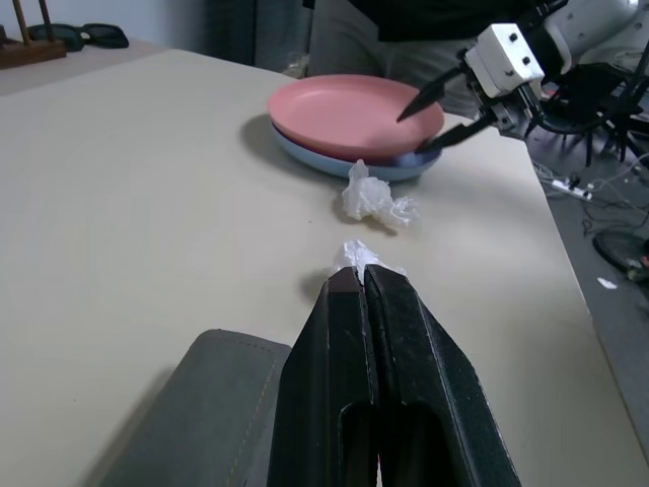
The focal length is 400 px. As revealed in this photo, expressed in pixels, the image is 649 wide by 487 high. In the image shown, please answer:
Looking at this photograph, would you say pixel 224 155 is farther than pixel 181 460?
Yes

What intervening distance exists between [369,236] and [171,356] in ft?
0.59

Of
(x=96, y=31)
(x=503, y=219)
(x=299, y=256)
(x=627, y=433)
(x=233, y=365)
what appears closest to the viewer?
(x=233, y=365)

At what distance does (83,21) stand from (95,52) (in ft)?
0.63

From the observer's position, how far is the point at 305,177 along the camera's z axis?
39.5 centimetres

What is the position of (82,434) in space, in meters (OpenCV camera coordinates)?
(-0.110, 0.085, 0.176)

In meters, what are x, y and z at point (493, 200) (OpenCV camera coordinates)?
(0.174, -0.047, 0.420)

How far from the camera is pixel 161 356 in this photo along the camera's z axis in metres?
0.21

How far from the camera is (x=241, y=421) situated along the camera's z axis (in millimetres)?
152

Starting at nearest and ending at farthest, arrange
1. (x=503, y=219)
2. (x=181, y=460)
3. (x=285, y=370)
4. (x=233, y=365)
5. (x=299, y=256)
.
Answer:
(x=285, y=370), (x=181, y=460), (x=233, y=365), (x=299, y=256), (x=503, y=219)

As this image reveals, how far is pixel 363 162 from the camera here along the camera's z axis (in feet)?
1.21

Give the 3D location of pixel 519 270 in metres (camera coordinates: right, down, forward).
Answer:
(0.158, 0.021, 0.329)

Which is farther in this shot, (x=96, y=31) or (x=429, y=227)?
(x=96, y=31)

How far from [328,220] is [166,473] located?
234mm

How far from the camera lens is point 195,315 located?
0.779 feet

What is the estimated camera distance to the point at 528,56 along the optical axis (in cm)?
31.4

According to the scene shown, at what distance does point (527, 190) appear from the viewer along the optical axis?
1.507ft

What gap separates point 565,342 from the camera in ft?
0.89

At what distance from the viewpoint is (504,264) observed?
1.092 feet

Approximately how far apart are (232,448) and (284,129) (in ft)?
1.04

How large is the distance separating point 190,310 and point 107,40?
0.68 m

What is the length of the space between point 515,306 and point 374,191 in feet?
0.48

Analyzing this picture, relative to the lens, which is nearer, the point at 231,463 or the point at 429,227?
the point at 231,463
